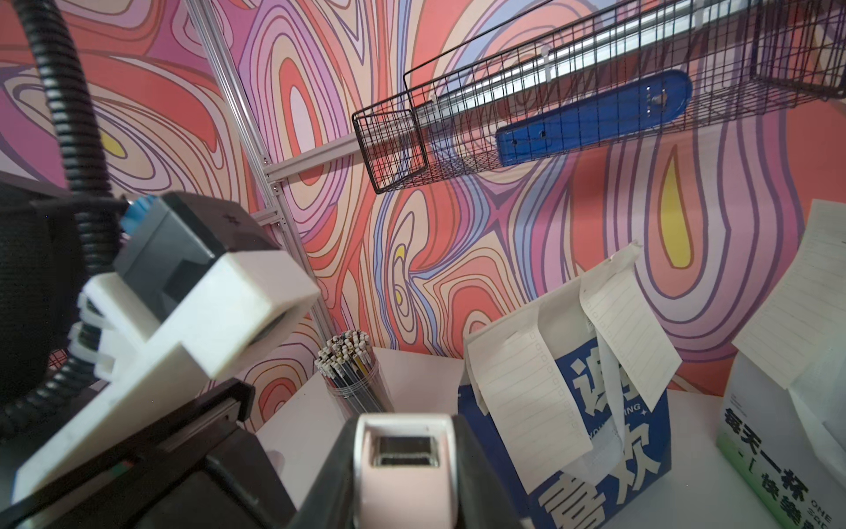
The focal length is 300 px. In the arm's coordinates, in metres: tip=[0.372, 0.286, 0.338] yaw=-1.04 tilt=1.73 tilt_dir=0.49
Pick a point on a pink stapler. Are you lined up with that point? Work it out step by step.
Pink stapler: pixel (405, 485)
Spot straight below the gripper: (411, 432)
Gap right in the picture ≈ -0.002 m
Gap up in the picture ≈ -0.016 m
Picture right, in the arm's axes = (cos(yaw), sin(yaw)) = (cos(-1.04), sin(-1.04)) = (0.506, -0.862)
Picture up, in the arm's axes = (-sin(yaw), cos(yaw)) = (0.862, 0.506)
Move = gap right × picture right + gap up × picture up = -0.002 × (0.506, -0.862) + (-0.016) × (0.862, 0.506) = (-0.015, -0.006) m
Target = tip + move = (0.372, 0.286) + (-0.015, -0.006) = (0.357, 0.280) m
Distance to move = √((-0.015)² + (-0.006)²) = 0.016 m
Lined up (within 0.02 m)? 0.016 < 0.02, so yes
